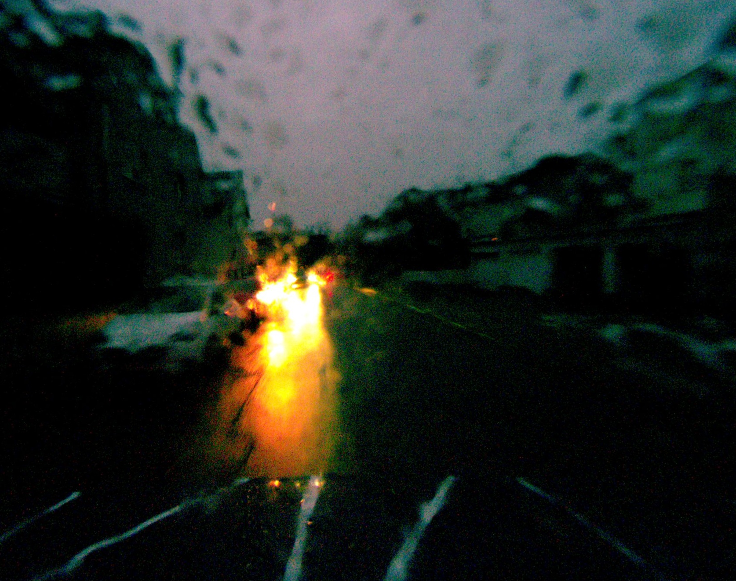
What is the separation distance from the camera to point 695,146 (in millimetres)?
21455

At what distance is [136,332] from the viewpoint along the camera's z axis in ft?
18.1

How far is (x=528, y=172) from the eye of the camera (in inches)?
1417

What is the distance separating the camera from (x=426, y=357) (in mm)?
7917

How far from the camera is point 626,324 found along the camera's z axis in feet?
39.6

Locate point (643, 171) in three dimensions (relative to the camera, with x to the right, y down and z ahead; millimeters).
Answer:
(14680, -6524, 23734)

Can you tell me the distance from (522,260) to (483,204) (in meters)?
14.8

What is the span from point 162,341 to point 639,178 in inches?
1041

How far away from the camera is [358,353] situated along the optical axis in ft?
27.6

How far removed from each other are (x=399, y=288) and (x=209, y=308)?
1877 centimetres

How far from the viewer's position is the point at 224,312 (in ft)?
24.3

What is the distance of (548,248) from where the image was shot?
1848cm

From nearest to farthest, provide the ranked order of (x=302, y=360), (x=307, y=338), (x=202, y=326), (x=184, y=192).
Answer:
(x=202, y=326)
(x=302, y=360)
(x=307, y=338)
(x=184, y=192)

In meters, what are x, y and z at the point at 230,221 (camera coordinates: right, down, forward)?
(-8.91, -4.40, 24.58)

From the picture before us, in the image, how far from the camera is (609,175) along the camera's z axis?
29918mm

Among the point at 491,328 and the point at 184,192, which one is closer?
the point at 491,328

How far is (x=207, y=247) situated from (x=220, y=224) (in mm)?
1711

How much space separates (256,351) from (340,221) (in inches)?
1823

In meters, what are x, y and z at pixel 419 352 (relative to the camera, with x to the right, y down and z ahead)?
(0.98, 1.26, 8.45)

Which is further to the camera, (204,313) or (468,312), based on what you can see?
(468,312)

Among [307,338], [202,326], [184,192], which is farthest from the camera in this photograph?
[184,192]

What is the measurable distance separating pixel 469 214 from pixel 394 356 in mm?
29983

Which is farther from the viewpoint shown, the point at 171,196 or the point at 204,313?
the point at 171,196
